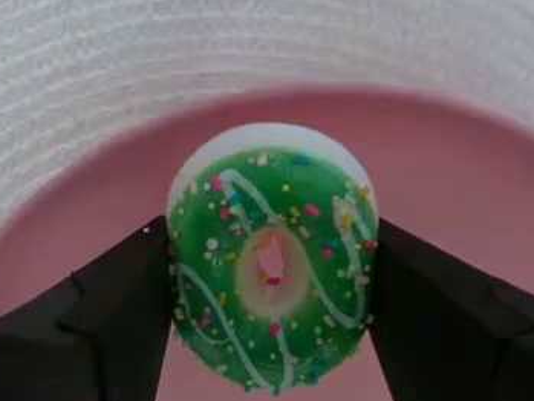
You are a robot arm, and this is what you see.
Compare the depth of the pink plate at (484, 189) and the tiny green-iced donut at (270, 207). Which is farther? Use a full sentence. Of the pink plate at (484, 189) and the tiny green-iced donut at (270, 207), the one farther from the camera is the pink plate.
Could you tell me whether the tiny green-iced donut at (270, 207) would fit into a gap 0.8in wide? no
